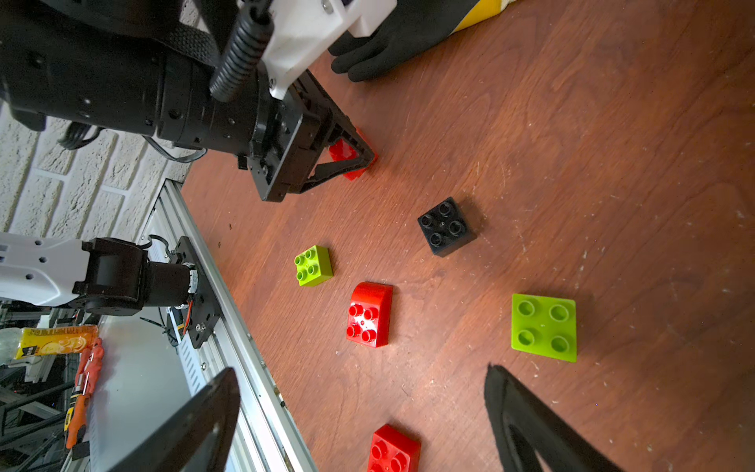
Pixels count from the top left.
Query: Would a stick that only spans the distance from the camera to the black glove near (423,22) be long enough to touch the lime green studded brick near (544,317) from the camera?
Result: yes
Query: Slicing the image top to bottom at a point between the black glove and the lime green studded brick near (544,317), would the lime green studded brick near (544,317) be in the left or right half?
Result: right
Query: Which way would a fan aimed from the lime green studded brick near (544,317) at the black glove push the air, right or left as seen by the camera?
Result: left
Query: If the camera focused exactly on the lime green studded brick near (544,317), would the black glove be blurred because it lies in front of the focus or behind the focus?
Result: behind the focus
